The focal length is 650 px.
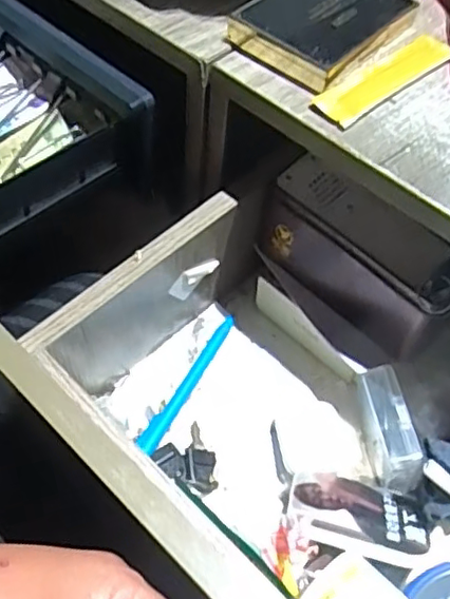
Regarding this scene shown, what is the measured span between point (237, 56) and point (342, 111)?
0.252 feet

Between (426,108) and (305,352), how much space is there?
0.621ft

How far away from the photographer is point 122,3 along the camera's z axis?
424 mm

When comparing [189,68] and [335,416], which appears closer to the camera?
[189,68]

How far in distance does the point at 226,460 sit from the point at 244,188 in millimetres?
184

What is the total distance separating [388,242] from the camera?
410mm

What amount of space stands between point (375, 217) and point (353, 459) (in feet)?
0.52

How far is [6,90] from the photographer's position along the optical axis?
0.50 m

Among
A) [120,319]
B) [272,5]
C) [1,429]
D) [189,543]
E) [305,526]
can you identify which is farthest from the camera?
[120,319]

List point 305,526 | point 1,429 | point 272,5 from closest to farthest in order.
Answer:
point 305,526 < point 272,5 < point 1,429

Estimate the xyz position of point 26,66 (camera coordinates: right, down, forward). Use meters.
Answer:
(-0.151, -0.177, 0.504)

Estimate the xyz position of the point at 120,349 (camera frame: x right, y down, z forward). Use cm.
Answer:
(-7.8, 3.8, 48.0)

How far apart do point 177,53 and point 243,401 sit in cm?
23.6

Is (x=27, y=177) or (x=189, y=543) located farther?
(x=27, y=177)

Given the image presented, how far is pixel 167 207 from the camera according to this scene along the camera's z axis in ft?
1.57

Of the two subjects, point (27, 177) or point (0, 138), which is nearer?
point (27, 177)

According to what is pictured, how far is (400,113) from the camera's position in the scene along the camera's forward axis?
37.6 cm

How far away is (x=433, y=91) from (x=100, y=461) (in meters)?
0.28

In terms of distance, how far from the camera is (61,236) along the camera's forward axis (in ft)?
1.48

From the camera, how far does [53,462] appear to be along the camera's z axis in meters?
0.44

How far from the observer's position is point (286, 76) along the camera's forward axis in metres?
0.39

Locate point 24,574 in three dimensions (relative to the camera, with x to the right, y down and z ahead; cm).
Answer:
(-7.2, 9.9, 22.6)

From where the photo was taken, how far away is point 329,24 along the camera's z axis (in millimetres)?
401
